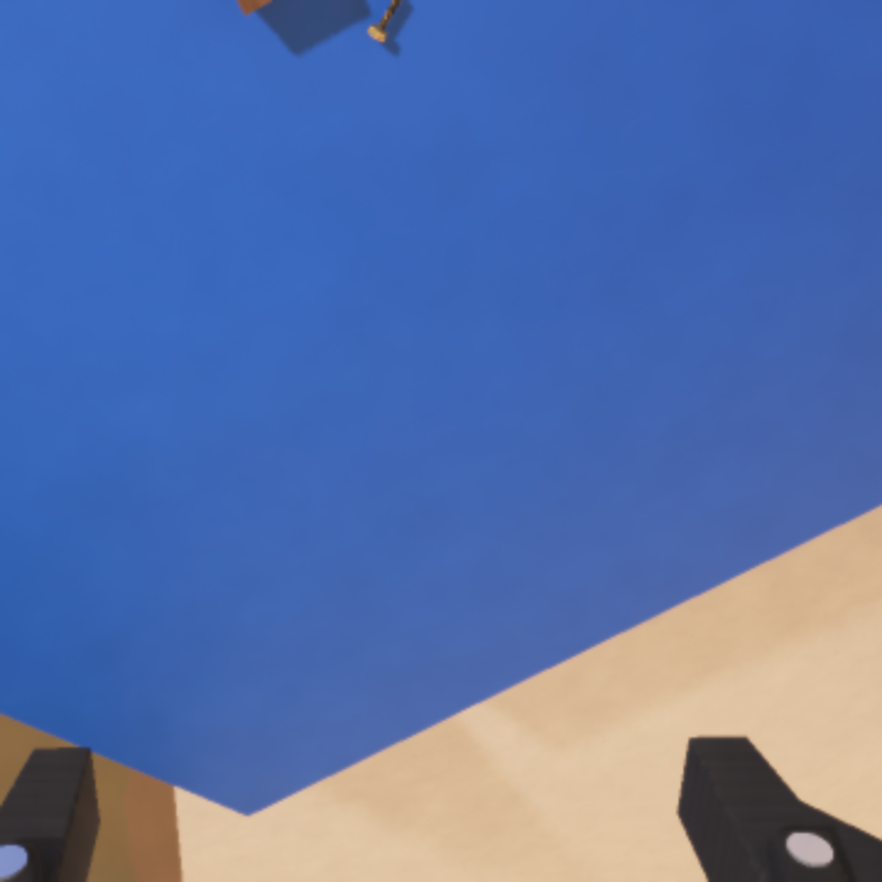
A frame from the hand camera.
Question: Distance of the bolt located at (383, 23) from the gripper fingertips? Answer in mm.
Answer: The straight-line distance between the gripper tips and the bolt located at (383, 23) is 318 millimetres.

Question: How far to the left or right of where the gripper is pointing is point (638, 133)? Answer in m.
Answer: Measured sideways from the fingers, the position of point (638, 133) is 0.13 metres right.

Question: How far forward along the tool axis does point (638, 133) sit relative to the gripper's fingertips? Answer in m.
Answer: For the fingertips to be even with point (638, 133), the arm must advance 0.35 metres.

